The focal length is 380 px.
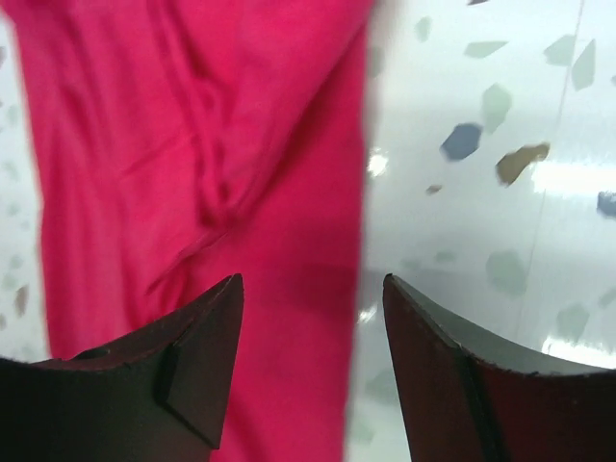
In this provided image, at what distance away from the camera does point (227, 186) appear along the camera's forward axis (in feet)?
0.557

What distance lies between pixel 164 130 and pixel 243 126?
0.048 metres

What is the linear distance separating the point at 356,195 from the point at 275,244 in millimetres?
44

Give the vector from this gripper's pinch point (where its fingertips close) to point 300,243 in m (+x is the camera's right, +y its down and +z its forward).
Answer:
(-0.005, -0.015, 0.022)

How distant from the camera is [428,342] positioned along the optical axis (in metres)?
0.088

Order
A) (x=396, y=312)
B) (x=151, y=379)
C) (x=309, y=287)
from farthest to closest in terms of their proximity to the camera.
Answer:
(x=309, y=287) > (x=396, y=312) > (x=151, y=379)

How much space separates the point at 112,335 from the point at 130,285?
43mm

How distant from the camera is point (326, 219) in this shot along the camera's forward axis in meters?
0.166

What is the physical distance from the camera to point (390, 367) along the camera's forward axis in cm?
17.1

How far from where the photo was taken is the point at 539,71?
13.2 centimetres

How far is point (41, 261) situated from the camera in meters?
0.242

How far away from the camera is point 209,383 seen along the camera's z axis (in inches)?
3.96

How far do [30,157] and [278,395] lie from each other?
0.735 feet

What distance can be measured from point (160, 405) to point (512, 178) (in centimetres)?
13.5

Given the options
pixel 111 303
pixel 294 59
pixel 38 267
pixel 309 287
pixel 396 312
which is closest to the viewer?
pixel 396 312

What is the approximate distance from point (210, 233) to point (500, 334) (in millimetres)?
134

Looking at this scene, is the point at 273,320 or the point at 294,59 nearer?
the point at 294,59

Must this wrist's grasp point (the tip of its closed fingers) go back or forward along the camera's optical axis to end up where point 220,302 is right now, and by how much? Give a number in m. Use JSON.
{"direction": "back", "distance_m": 0.038}

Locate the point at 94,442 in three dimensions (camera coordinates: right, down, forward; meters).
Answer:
(-0.032, 0.030, 0.055)

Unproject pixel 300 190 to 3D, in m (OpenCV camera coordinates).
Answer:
(-0.007, -0.020, 0.166)

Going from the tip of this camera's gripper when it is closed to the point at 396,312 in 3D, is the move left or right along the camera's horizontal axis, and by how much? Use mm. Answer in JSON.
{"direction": "right", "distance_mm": 28}

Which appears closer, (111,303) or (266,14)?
(266,14)

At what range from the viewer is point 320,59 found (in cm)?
14.2

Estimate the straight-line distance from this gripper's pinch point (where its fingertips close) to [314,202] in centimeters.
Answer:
3.7

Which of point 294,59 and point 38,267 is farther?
point 38,267

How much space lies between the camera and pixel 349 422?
0.183 m

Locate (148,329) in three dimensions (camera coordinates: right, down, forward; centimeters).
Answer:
(-4.0, 2.2, 9.0)
